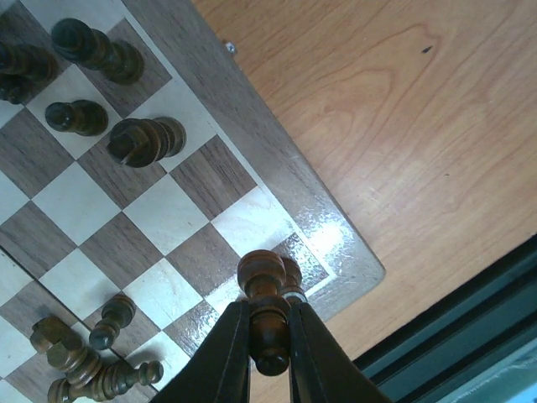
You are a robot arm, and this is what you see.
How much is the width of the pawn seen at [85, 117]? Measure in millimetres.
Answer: 13 millimetres
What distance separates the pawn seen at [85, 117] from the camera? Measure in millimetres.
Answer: 132 millimetres
